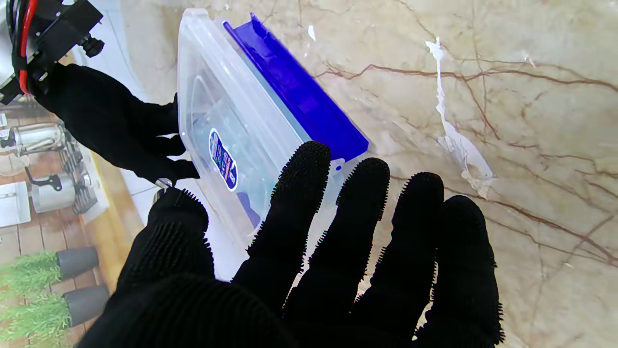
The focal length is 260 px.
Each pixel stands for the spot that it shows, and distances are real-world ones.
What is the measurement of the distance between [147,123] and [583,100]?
0.340m

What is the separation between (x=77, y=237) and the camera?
1.486ft

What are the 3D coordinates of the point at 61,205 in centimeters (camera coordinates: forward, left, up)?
(48.6, 44.9, -4.2)

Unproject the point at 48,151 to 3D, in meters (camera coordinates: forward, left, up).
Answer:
(0.547, 0.534, 0.066)

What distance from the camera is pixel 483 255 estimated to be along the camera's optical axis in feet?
0.307

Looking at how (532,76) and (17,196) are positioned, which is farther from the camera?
(17,196)

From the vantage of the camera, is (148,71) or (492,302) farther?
(148,71)

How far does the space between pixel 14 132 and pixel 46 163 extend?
0.343 feet

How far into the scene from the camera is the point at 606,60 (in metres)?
0.095

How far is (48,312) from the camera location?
354 millimetres

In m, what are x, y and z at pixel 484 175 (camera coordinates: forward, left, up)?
(0.137, -0.096, 0.004)

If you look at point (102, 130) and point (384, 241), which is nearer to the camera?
point (384, 241)

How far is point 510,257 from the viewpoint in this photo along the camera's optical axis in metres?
0.138

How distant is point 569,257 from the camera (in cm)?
11.8

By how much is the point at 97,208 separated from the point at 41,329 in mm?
228

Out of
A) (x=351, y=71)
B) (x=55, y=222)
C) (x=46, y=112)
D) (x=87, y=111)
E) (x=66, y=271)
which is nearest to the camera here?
(x=351, y=71)

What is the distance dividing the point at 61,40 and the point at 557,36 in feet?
1.106

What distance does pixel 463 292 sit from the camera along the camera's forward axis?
0.090m

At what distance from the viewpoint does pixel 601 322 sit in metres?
0.115

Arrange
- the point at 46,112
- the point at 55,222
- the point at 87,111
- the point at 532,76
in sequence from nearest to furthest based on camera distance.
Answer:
the point at 532,76 < the point at 87,111 < the point at 55,222 < the point at 46,112

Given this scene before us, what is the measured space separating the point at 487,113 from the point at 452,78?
2.6 centimetres

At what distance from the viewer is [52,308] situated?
0.360 meters

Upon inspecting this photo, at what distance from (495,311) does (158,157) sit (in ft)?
0.896
